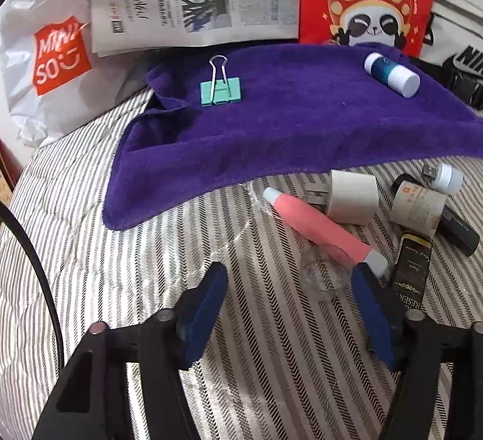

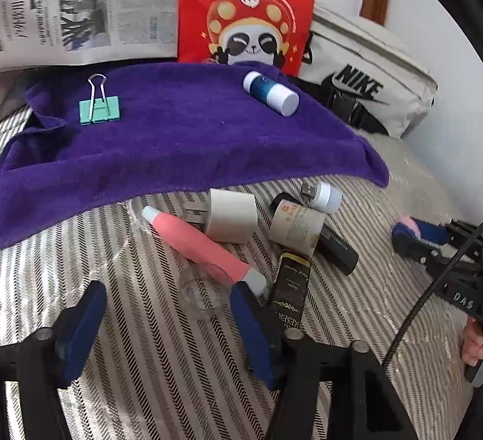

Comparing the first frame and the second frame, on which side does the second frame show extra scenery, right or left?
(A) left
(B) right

B

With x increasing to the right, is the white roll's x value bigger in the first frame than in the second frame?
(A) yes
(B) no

A

